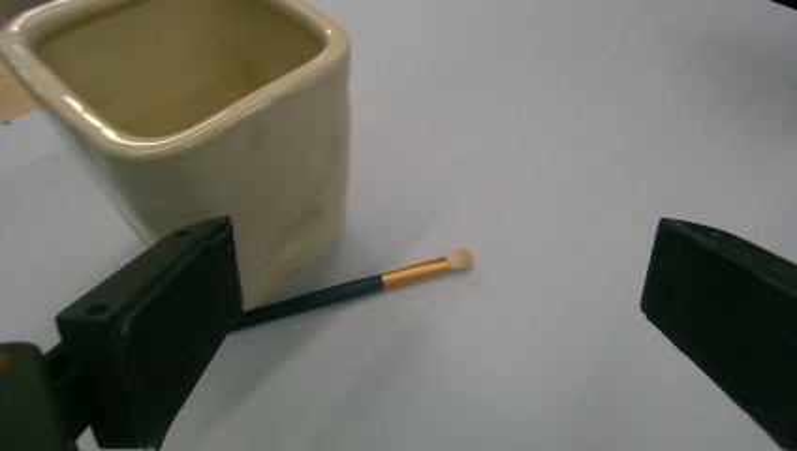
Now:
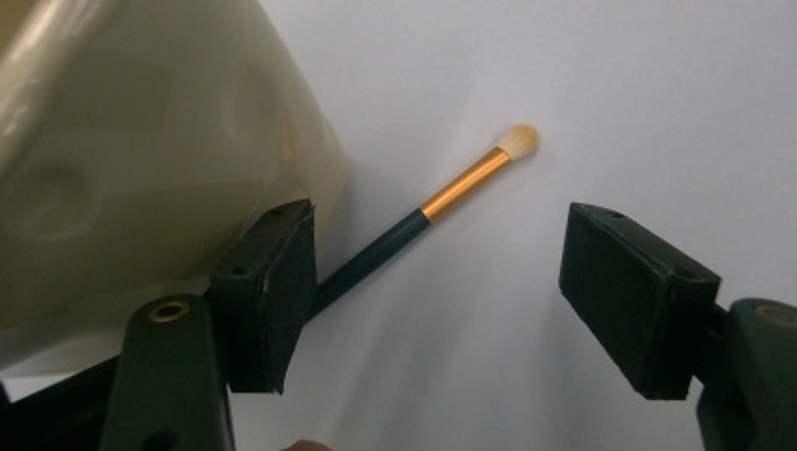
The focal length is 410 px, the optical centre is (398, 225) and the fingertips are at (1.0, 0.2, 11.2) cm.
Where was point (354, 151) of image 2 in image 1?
[352, 226]
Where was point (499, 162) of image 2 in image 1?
[442, 266]
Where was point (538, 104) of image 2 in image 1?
[480, 242]
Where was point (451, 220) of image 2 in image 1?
[398, 292]
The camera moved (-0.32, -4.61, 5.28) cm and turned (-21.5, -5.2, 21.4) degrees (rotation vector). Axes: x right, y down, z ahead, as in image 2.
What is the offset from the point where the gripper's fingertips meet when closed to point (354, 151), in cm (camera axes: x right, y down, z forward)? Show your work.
Same point in image 1: (352, 226)
Lens distortion: small
With the camera's turn undone = (352, 226) rotated by (21.5, 5.2, -21.4) degrees = (361, 80)
Parallax in y = 80 - 151 = -71 px
Pixels from centre = 80 - 225 = -145 px
Depth = (focal length * move down - pixels from centre * move ahead) / parallax = (410 * (-4.61) - (-145) * 5.28) / (-71) = (-1890.1 - (-765.6)) / (-71) = -1124.5 / (-71) = 15.8 cm
Right of the camera = (x - centre x) * depth / focal length = (354 - 398) * 15.8 / 410 = -1.7 cm
Down from the camera = (y - centre y) * depth / focal length = (151 - 225) * 15.8 / 410 = -2.9 cm
Offset = (right, down, depth) - fingertips = (-1.7, -2.9, 15.8) - (1.0, 0.2, 11.2) = (-2.7, -3.1, 4.6) cm
Between the fingers? no
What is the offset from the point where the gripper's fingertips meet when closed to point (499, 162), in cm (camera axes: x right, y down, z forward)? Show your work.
Same point in image 1: (442, 266)
Lens distortion: small
With the camera's turn undone = (442, 266) rotated by (21.5, 5.2, -21.4) degrees = (465, 84)
Parallax in y = 84 - 162 = -78 px
Pixels from centre = 84 - 225 = -141 px
Depth = (focal length * move down - pixels from centre * move ahead) / parallax = (410 * (-4.61) - (-141) * 5.28) / (-78) = (-1890.1 - (-744.48)) / (-78) = -1145.62 / (-78) = 14.7 cm
Right of the camera = (x - centre x) * depth / focal length = (499 - 398) * 14.7 / 410 = 3.6 cm
Down from the camera = (y - centre y) * depth / focal length = (162 - 225) * 14.7 / 410 = -2.3 cm
Offset = (right, down, depth) - fingertips = (3.6, -2.3, 14.7) - (1.0, 0.2, 11.2) = (2.6, -2.5, 3.5) cm
Between the fingers? no
